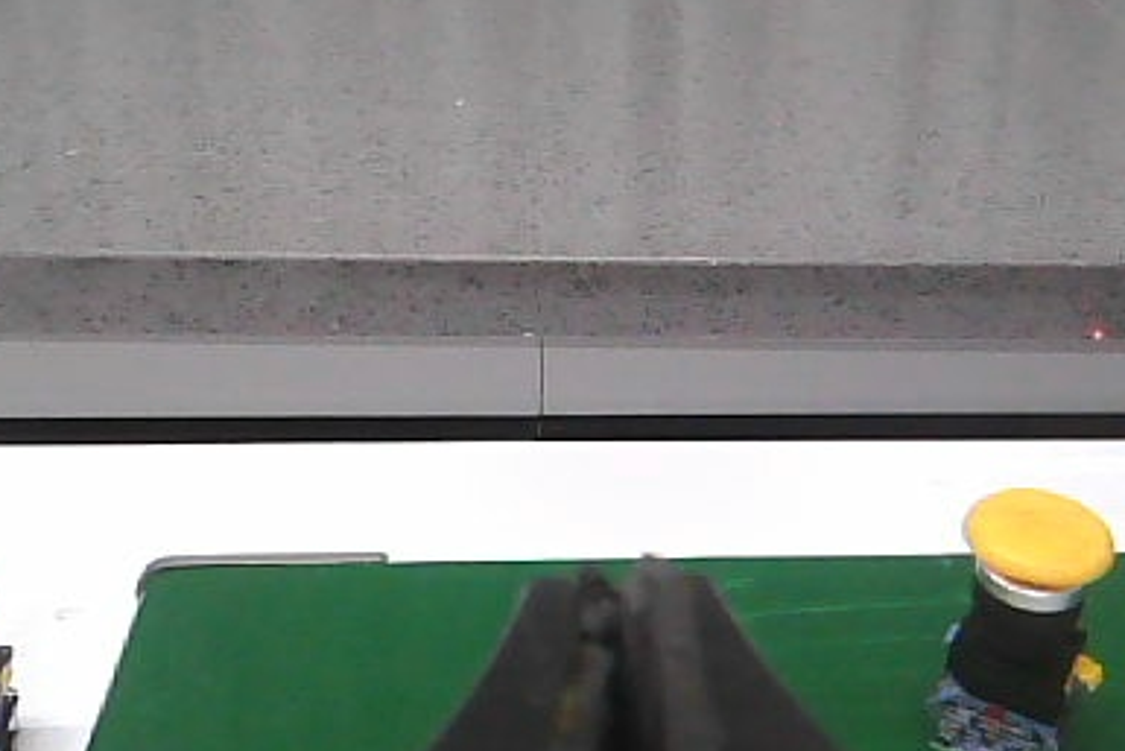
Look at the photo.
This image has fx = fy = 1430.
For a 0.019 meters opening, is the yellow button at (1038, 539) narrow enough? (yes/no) no
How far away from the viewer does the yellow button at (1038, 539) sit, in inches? 15 inches
